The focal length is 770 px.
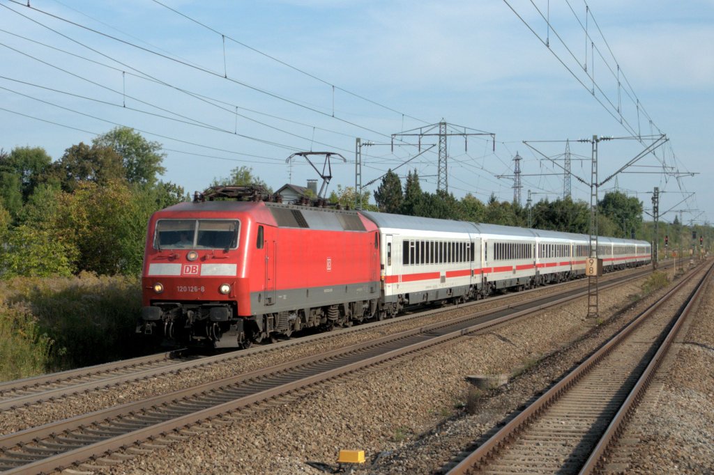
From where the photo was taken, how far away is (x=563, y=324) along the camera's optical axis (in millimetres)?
26469

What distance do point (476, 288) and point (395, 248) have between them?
1083 centimetres

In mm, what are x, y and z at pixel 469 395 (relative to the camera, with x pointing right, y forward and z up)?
(1855, 12750, -2613)

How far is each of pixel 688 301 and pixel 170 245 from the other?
95.0 feet

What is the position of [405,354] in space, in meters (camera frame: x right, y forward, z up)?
(1.11, 17.69, -2.68)

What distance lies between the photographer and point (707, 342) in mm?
21906

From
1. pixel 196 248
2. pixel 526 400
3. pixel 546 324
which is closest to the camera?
pixel 526 400

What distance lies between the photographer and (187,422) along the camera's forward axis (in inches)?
411

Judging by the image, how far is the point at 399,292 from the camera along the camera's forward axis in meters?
26.2

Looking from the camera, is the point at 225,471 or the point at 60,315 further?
the point at 60,315

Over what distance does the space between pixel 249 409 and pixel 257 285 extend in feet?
16.9

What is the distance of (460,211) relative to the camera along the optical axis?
2899 inches

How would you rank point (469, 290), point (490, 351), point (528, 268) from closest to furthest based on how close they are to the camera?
point (490, 351) → point (469, 290) → point (528, 268)

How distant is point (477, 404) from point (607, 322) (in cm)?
1678

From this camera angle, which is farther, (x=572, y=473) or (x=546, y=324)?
(x=546, y=324)

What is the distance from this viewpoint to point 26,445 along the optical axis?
9375 millimetres

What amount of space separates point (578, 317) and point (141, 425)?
21.8 metres

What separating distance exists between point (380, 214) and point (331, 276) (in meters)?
5.90

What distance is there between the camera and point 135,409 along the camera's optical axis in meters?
11.1

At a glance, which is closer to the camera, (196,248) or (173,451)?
(173,451)

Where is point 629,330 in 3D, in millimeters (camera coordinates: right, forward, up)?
(8514, 24141, -2903)

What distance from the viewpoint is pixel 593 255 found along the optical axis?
197ft

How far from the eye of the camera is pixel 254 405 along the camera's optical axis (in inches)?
469
